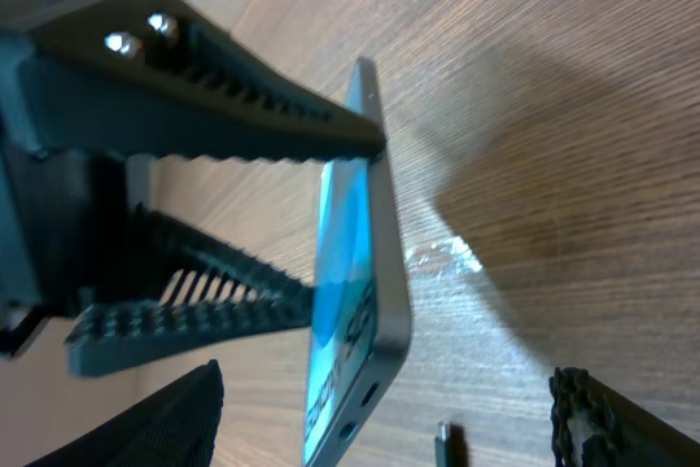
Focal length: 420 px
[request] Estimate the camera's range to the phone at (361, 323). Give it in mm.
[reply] 89 mm
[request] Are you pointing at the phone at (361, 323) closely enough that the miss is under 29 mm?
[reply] Yes
